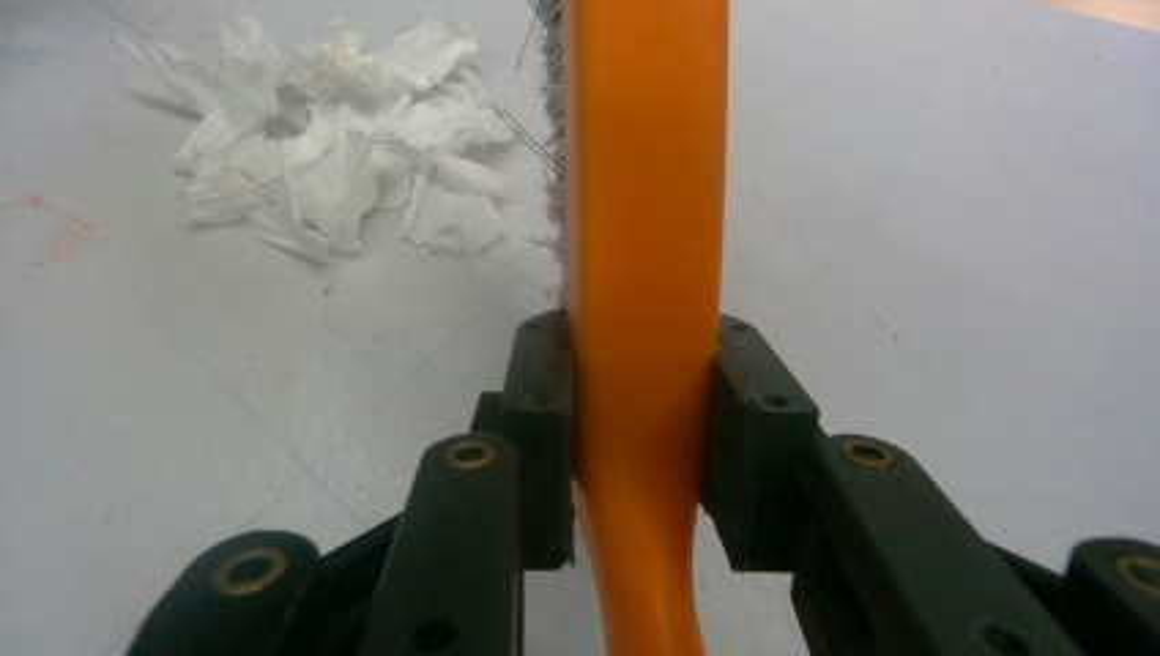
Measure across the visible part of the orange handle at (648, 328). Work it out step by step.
Physical size ≈ 2.1 cm
Endpoints: (573, 328), (715, 328)
Size in pixels = 715 − 573 = 142 px
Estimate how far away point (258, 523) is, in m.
0.162
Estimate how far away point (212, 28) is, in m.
0.320
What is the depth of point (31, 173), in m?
0.254
